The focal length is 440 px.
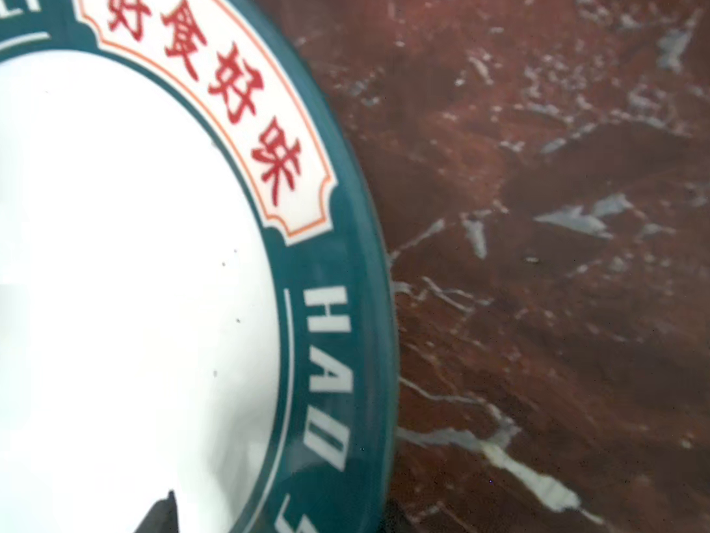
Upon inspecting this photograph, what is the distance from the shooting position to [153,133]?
0.10 metres

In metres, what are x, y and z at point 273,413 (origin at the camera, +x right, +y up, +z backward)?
(-0.020, -0.033, -0.104)

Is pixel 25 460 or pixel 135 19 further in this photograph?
pixel 25 460

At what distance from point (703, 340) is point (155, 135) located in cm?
12.8

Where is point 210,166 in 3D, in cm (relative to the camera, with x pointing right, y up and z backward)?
(-3.5, 2.3, -10.2)

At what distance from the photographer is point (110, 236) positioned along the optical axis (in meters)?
0.11

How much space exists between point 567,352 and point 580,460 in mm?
22

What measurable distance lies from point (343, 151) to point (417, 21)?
0.145ft

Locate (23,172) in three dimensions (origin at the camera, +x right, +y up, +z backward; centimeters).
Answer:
(-9.6, 2.6, -11.2)

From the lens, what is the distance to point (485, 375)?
0.363ft

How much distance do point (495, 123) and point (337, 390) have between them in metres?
0.07

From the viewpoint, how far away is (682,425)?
106 mm

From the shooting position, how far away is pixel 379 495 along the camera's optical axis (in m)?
0.09

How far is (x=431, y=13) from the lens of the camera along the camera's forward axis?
11.1 centimetres

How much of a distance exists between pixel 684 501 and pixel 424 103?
9.7cm

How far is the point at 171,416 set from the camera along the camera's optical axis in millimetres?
112

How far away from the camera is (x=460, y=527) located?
11.2 centimetres

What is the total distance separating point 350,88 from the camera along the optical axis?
0.374ft
